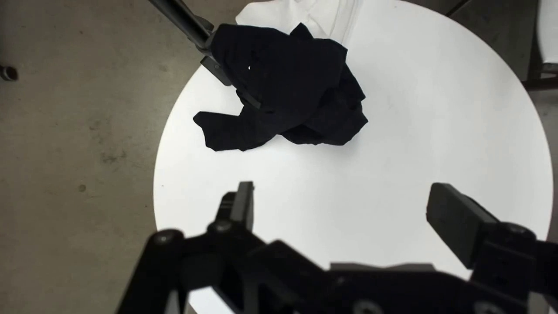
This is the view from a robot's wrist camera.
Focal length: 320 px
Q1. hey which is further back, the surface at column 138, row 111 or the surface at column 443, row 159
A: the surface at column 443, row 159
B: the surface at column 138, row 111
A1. B

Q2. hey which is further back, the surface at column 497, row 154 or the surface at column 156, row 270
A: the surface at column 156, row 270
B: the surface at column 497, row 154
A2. B

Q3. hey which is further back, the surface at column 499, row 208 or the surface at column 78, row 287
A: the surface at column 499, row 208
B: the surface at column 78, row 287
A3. B

